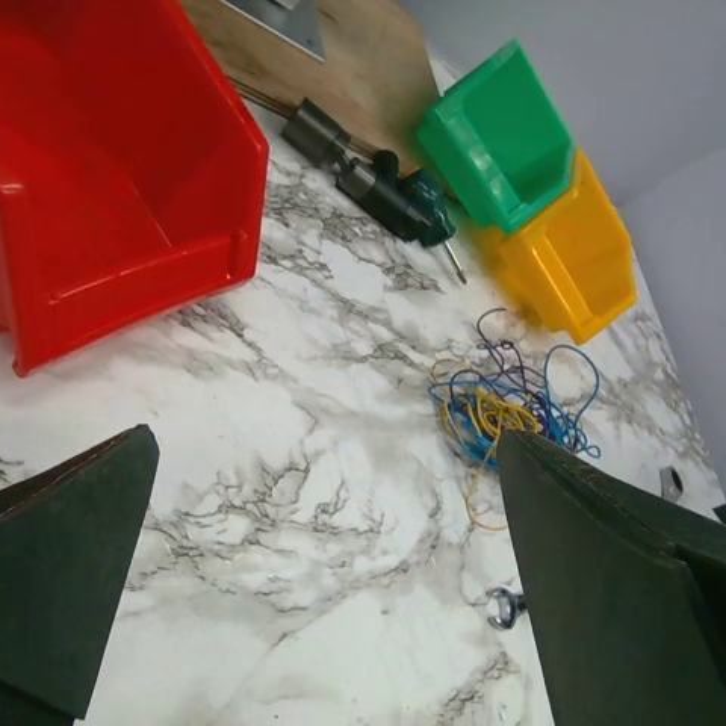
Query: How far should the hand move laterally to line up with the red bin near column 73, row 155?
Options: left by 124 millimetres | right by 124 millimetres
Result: left by 124 millimetres
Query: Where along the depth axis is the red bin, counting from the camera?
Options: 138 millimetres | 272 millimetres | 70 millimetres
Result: 272 millimetres
